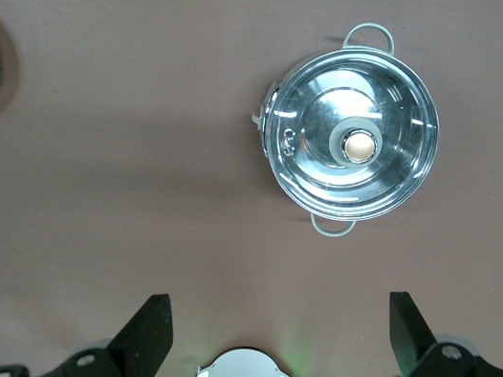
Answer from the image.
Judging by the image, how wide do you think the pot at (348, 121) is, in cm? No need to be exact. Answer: 25 cm
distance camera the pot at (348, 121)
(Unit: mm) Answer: 472 mm
